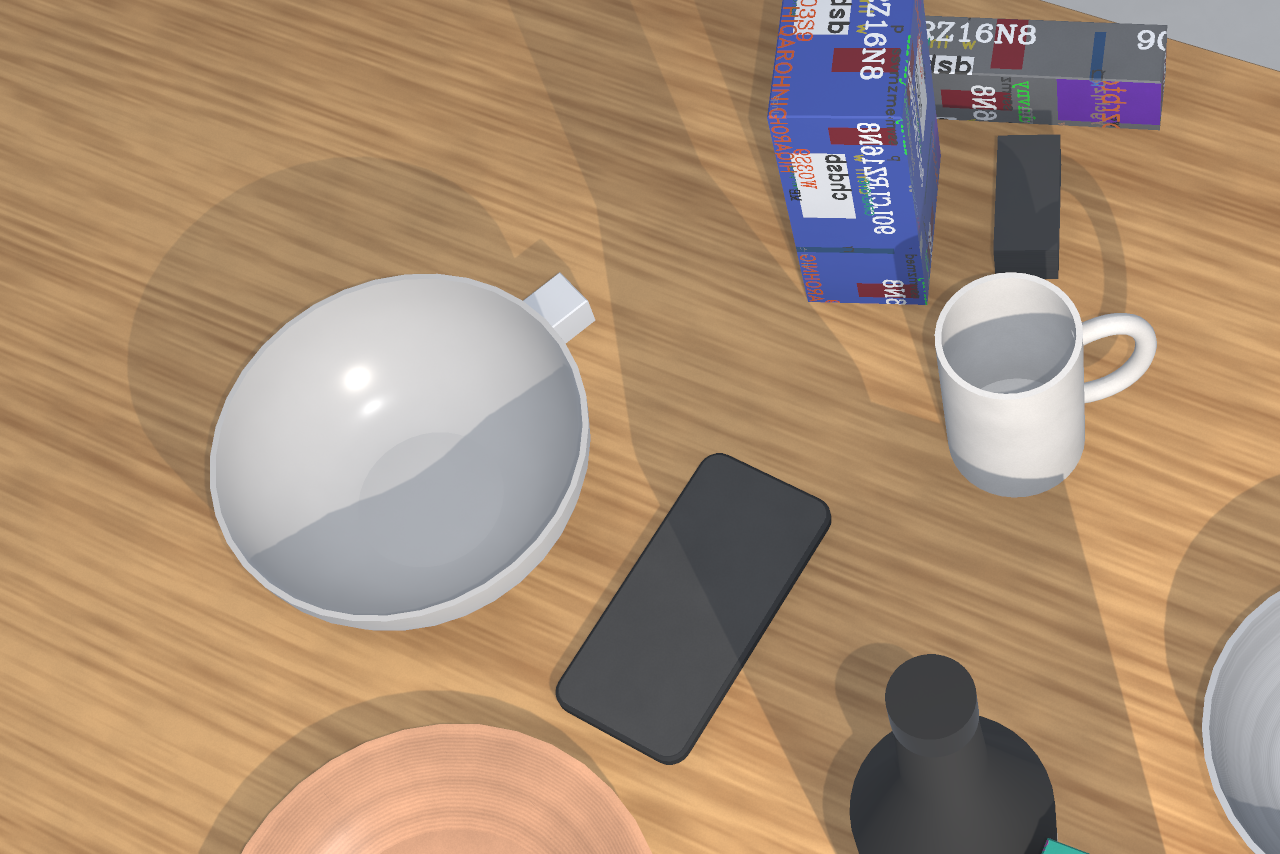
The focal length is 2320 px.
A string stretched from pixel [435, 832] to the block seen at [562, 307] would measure twenty-eight centimetres.
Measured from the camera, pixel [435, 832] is one hundred nine centimetres away.
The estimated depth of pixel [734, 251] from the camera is one hundred twenty-one centimetres.
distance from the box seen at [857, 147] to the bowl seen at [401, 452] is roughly twenty-nine centimetres
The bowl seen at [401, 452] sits one hundred nineteen centimetres from the camera.
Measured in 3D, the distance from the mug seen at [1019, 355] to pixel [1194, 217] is thirteen centimetres.
